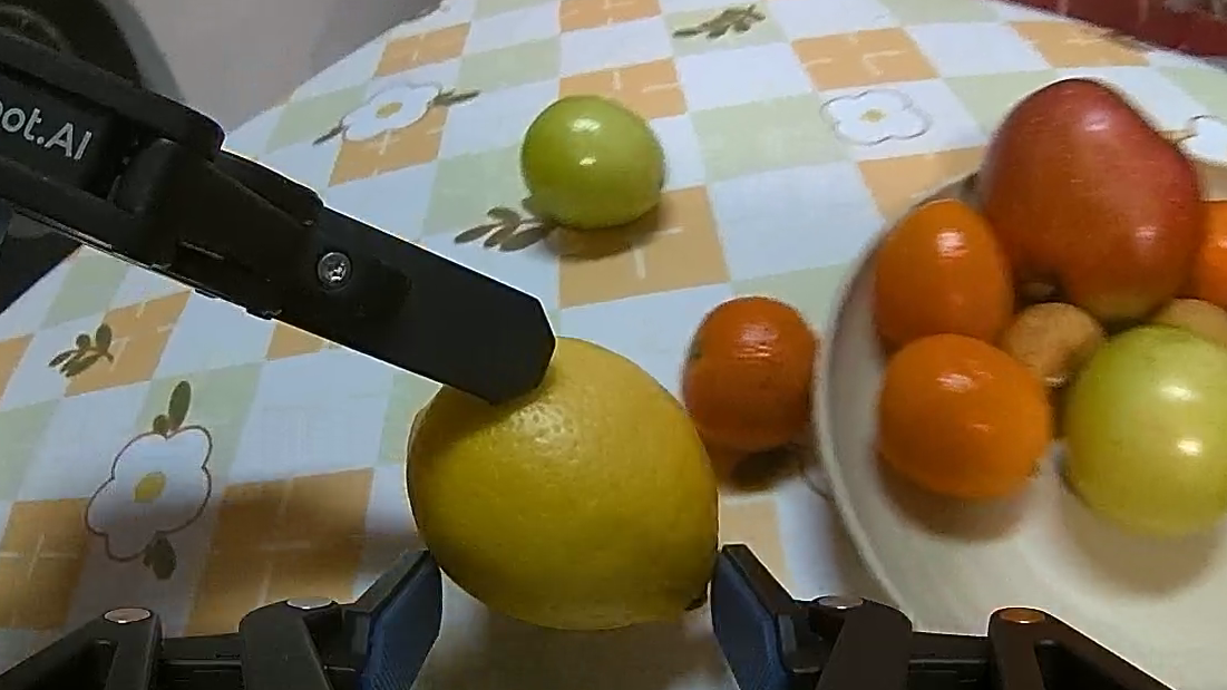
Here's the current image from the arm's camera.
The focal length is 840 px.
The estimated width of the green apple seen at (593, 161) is 1.9 in.
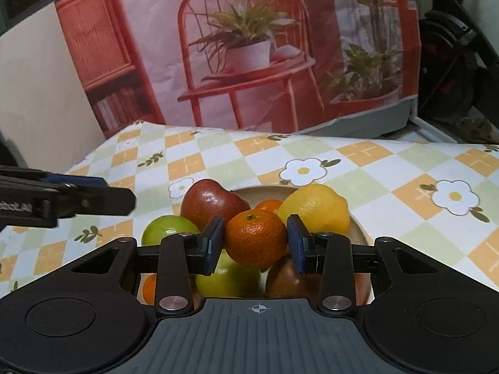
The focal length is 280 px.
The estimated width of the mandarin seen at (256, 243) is 1.2 in.
